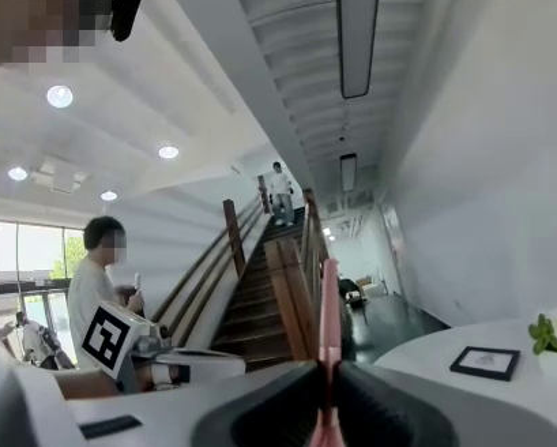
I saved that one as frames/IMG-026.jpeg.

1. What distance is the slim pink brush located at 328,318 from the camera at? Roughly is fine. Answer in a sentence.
Its depth is about 0.1 m.
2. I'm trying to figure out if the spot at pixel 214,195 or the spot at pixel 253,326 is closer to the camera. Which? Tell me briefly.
The spot at pixel 253,326, I think.
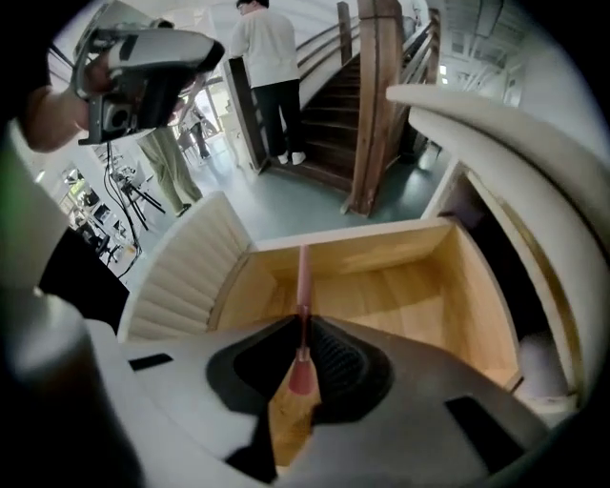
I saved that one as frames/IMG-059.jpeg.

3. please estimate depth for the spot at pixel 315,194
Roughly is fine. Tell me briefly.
1.2 m from the camera.
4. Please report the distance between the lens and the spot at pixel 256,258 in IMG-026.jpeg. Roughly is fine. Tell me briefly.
About 3.5 m.
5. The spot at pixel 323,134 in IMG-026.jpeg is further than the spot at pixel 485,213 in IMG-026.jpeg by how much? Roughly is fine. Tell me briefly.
Something like 1.4 m.
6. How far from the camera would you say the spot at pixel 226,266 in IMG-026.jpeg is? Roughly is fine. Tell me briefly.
2.9 m, roughly.
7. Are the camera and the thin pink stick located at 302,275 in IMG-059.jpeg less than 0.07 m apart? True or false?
false
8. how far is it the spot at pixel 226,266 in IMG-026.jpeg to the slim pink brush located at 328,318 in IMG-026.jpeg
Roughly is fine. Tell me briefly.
2.9 m
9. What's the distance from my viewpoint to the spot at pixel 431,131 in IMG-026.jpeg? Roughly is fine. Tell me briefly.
Around 1.3 m.
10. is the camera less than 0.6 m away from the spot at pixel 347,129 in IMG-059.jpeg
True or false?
false
